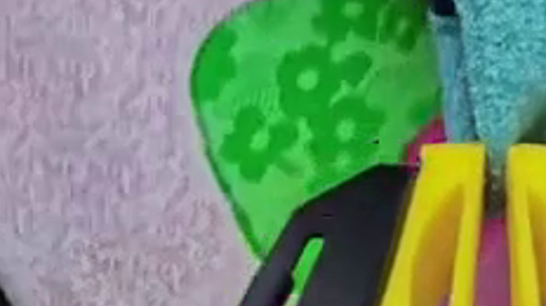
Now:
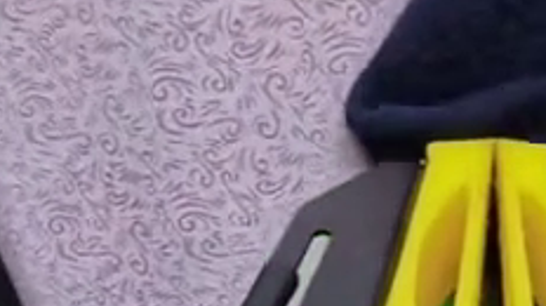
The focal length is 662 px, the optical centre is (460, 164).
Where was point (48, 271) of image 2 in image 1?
out of view
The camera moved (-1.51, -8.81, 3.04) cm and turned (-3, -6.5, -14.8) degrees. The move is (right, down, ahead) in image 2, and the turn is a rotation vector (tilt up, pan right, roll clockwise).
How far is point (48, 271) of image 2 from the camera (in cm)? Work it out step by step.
Match in image 1: out of view, so can't triangulate
Depth: about 18.6 cm
